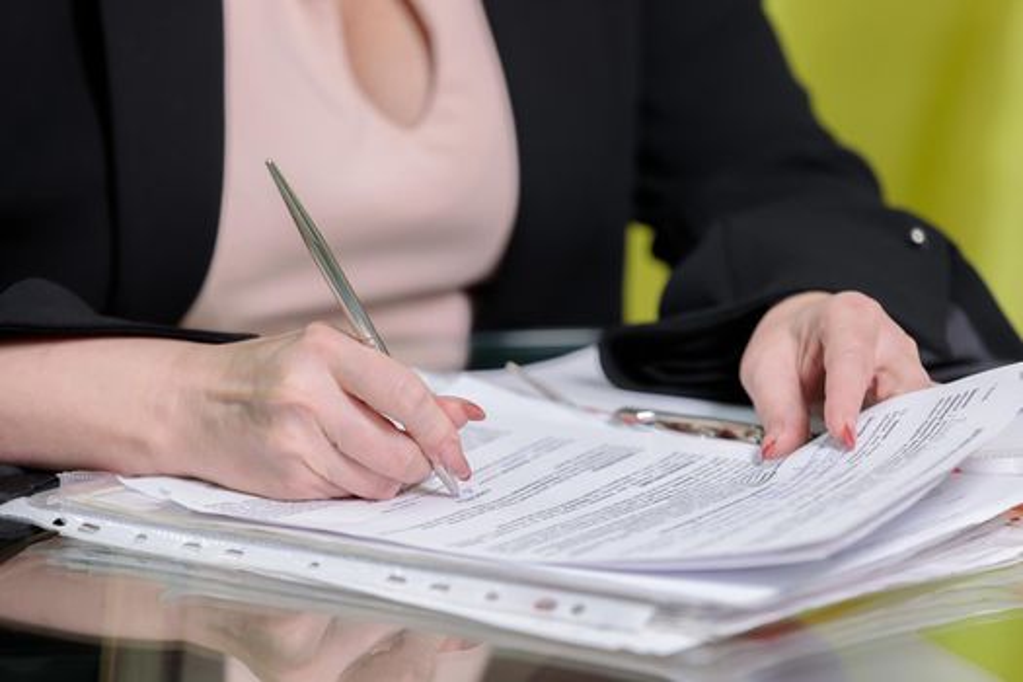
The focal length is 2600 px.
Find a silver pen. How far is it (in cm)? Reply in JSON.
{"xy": [341, 287], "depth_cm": 89.1}
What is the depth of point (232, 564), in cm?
81.6
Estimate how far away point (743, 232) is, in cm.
115.9
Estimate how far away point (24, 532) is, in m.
0.852
